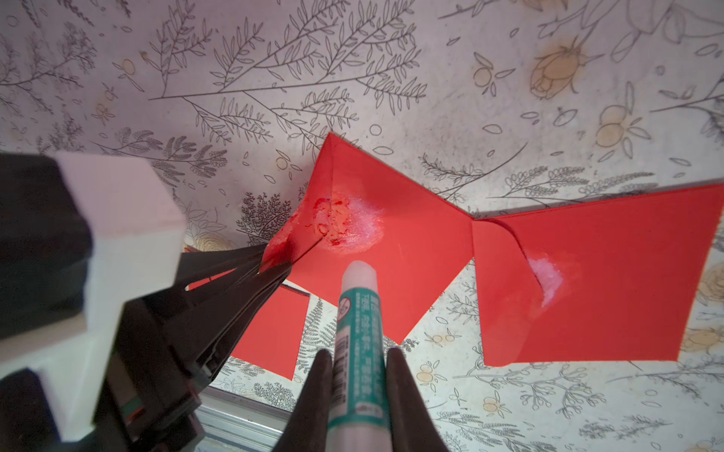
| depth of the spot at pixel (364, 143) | 143 millimetres |
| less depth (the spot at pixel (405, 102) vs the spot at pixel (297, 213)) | the spot at pixel (405, 102) |
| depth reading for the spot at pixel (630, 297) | 143 millimetres |
